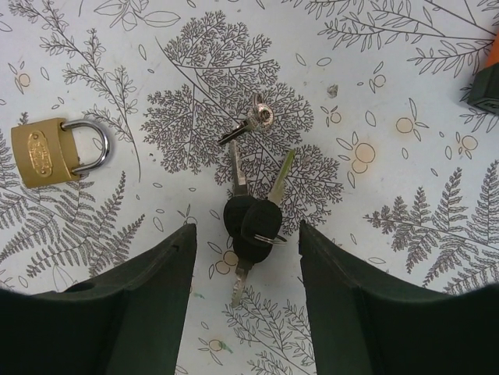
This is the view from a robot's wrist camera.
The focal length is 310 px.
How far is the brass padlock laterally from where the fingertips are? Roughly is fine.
Left 11cm

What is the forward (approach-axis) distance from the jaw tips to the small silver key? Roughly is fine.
~6cm

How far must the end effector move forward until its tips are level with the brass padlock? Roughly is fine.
~5cm

